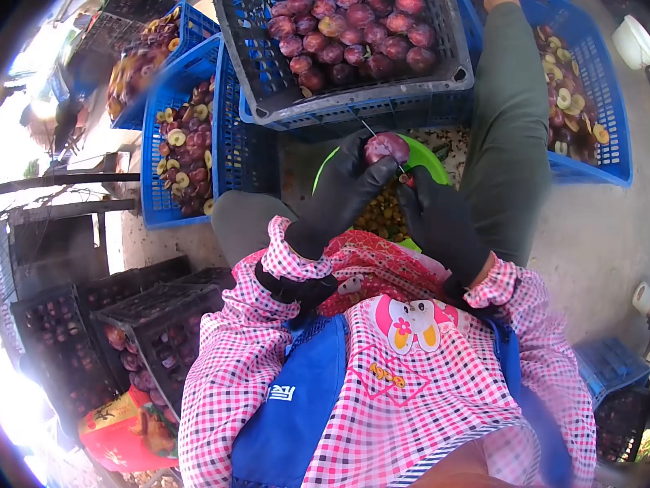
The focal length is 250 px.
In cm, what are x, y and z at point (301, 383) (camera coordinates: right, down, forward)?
(-2.4, 12.6, 20.1)

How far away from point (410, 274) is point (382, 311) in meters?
0.099

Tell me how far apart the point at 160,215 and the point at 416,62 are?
32.50 inches

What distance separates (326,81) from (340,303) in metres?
0.449

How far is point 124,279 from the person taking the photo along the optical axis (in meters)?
0.709

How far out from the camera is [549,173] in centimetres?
22.9

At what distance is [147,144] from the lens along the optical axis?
2.054 feet

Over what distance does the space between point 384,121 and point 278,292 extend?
482mm

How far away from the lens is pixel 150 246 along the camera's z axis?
109.7cm

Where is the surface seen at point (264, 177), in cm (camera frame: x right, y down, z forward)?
(-18.8, -20.5, 73.6)

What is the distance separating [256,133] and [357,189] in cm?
61.1

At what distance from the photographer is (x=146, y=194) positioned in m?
0.646

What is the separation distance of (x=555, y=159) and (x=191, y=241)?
1265mm

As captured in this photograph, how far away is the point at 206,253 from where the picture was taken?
961 mm

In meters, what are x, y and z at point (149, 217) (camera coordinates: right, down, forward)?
(-0.570, -0.089, 0.655)

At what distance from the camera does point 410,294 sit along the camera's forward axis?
33.4 centimetres

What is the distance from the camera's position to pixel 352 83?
44.0cm

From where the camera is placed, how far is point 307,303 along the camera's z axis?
362 millimetres
